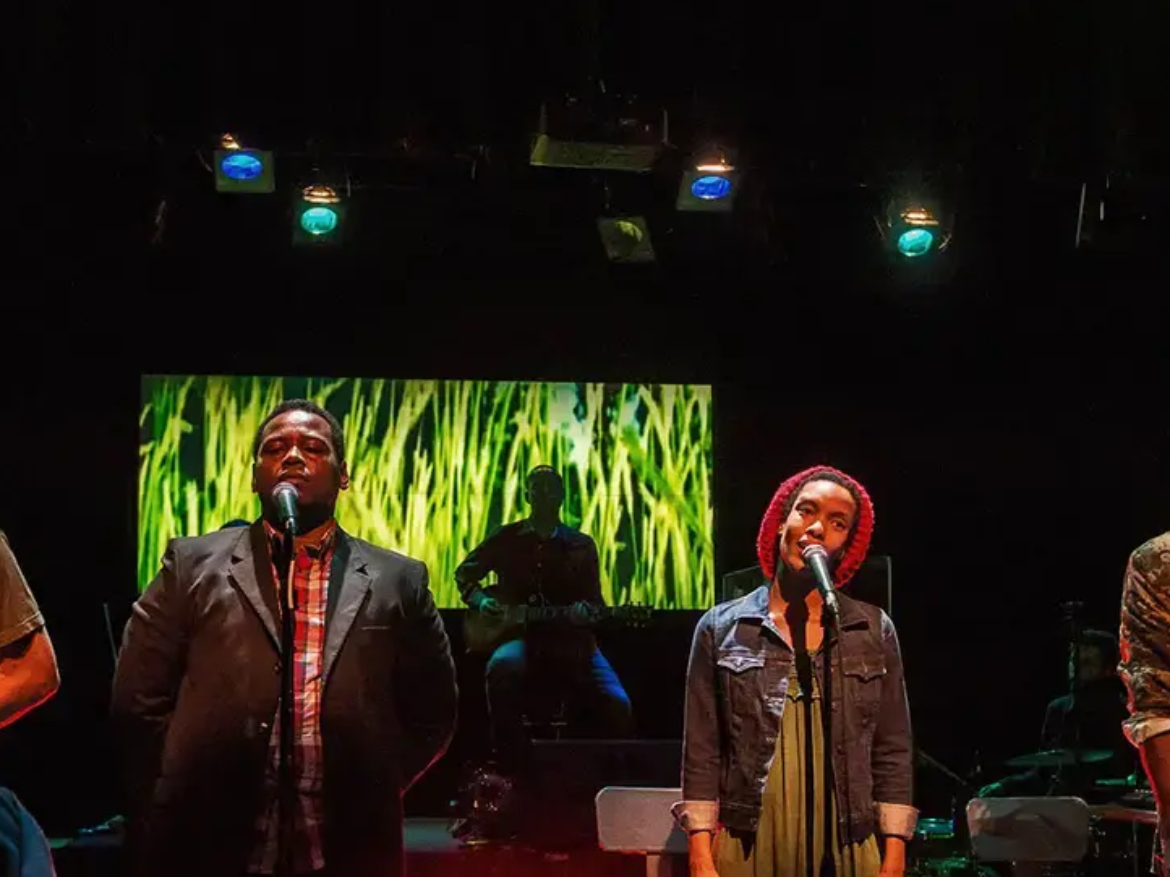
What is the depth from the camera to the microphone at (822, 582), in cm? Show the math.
Edge pixels: (807, 545), (838, 618)
Physical size across the view ≈ 16.3 cm
Apparent size = sqrt((838 - 807)^2 + (618 - 545)^2) = 79 px
Focal length ≈ 1600 px
Depth = focal length * physical size / apparent size = 1600 * 16.3 / 79 = 330.1 cm
